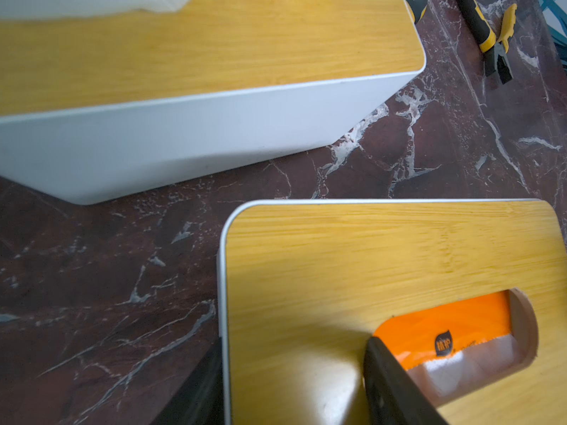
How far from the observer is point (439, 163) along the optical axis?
0.862 feet

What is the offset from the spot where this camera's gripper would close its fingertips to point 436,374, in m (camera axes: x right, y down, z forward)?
(0.067, 0.022, 0.014)

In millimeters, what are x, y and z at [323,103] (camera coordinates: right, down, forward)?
(22, -54, 125)

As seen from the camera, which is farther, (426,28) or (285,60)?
(426,28)

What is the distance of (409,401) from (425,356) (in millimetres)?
63

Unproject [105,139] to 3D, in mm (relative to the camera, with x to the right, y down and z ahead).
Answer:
(-65, -25, 91)

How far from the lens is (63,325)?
0.14 metres

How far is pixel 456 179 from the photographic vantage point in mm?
268

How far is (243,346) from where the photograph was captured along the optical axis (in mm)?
76

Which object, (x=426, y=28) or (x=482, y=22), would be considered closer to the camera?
(x=426, y=28)

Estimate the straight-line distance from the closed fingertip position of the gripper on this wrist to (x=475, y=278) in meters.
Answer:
0.10

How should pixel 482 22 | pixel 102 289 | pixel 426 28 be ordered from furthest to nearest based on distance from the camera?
1. pixel 482 22
2. pixel 426 28
3. pixel 102 289

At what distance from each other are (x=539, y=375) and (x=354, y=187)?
0.16m

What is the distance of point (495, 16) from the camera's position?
37.5 centimetres

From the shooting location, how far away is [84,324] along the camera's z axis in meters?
0.14

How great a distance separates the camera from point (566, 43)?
46.9 cm

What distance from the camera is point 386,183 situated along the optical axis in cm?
23.1

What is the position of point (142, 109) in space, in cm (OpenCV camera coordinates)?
(-4.7, -3.2, 8.2)

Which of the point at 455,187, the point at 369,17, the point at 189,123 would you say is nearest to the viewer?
the point at 189,123

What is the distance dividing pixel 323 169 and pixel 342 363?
15.3 centimetres

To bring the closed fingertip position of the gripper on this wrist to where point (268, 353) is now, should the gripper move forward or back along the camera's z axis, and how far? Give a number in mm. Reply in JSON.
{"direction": "back", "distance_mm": 18}

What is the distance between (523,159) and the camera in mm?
324

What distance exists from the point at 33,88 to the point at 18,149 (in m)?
0.02

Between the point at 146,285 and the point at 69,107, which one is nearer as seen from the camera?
the point at 69,107

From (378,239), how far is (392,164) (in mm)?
166

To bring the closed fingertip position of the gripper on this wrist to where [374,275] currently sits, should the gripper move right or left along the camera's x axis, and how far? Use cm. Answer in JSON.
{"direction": "right", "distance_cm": 3.2}

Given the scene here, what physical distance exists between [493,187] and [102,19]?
1.274 ft
